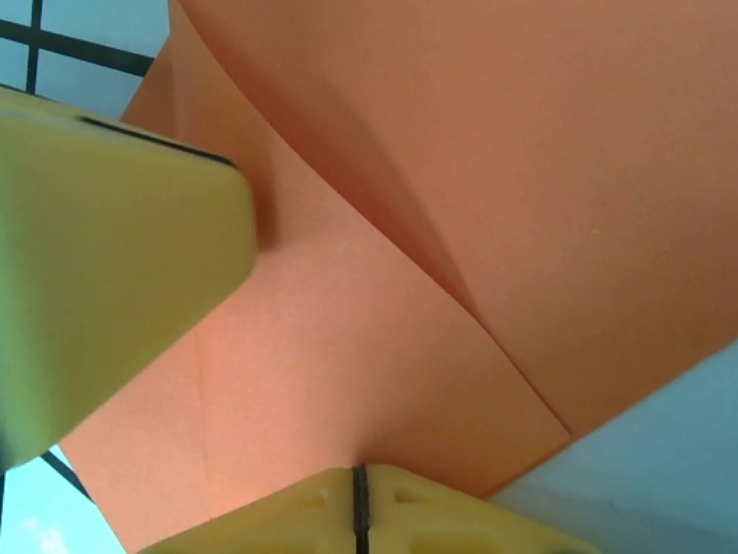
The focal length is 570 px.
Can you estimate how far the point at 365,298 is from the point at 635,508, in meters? about 0.047 meters
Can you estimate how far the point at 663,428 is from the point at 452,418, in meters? about 0.028 meters
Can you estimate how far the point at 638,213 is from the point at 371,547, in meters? about 0.051 meters
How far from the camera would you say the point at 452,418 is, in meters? about 0.085 meters
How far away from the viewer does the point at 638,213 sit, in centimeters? about 7.0 centimeters
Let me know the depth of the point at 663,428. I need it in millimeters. about 71 millimeters
